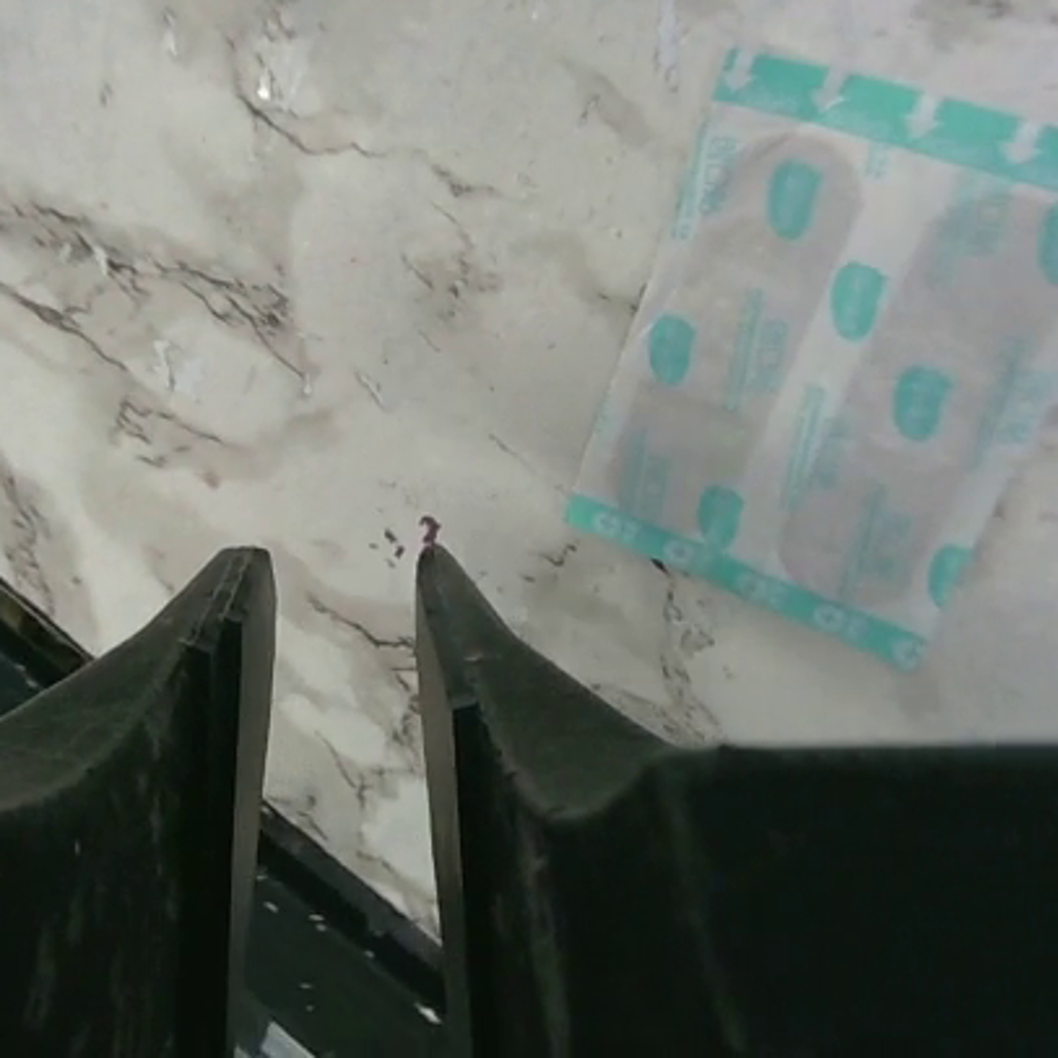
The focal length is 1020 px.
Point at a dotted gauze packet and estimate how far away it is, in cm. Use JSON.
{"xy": [887, 263], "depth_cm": 15.9}
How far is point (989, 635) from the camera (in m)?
0.170
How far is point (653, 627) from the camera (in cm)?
19.6
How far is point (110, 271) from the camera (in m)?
0.225
